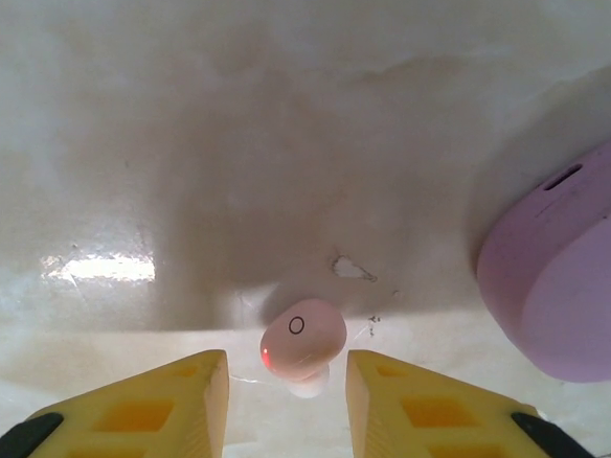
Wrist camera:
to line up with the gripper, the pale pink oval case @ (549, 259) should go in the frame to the left.
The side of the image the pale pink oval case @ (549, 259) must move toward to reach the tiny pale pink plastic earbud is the left.
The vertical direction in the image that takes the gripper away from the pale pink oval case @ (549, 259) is down.
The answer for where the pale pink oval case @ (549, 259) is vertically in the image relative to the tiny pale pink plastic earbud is up.
